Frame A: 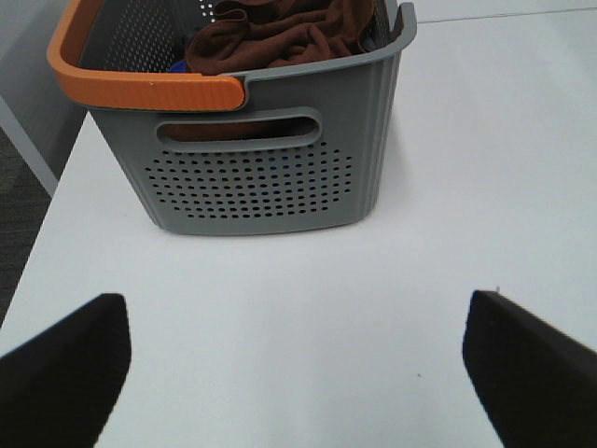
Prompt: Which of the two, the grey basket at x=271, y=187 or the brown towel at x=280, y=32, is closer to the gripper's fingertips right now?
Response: grey basket

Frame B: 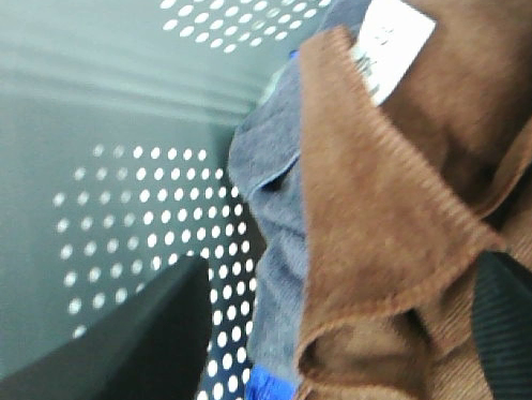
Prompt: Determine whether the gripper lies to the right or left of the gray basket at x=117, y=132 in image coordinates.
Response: right

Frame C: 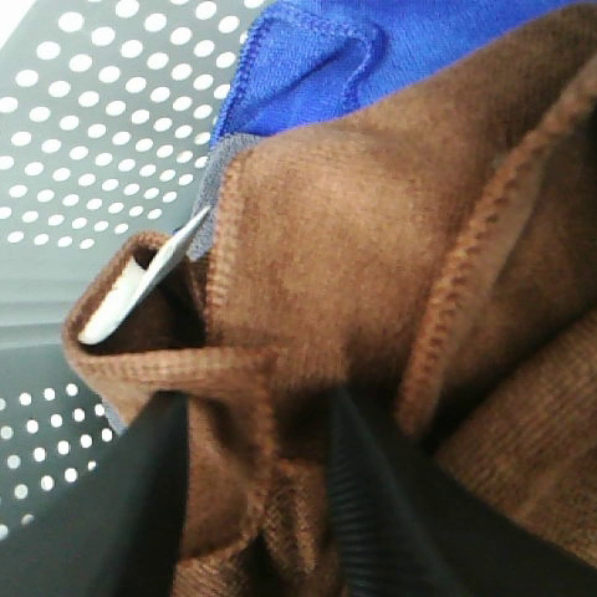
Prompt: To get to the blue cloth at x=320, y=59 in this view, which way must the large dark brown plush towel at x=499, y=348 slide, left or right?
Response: left

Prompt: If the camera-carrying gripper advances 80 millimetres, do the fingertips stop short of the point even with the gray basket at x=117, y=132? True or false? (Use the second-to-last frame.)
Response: true

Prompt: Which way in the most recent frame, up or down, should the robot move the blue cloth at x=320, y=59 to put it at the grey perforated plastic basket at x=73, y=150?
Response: down

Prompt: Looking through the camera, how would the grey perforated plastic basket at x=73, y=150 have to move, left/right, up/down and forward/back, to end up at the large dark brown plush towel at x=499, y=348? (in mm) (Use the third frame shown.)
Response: right: 101, down: 53 and back: 94

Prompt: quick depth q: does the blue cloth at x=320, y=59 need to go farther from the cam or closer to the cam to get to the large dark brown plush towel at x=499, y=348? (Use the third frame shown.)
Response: closer

